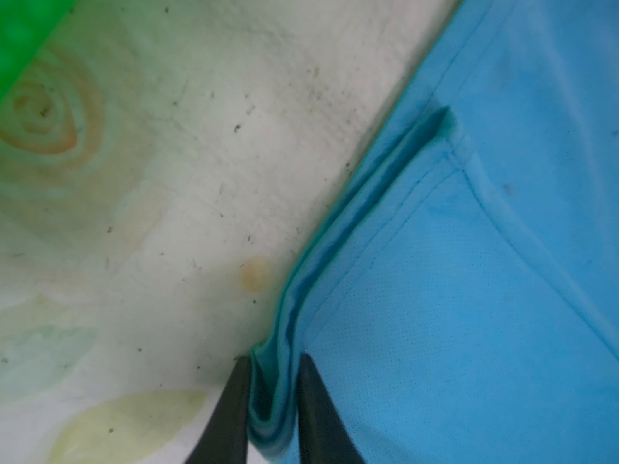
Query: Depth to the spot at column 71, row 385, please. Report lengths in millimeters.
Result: Estimated at 79 mm.
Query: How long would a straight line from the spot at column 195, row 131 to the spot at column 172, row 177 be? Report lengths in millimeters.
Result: About 16 mm apart.
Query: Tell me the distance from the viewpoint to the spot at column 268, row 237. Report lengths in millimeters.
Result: It's roughly 92 mm from the lens.
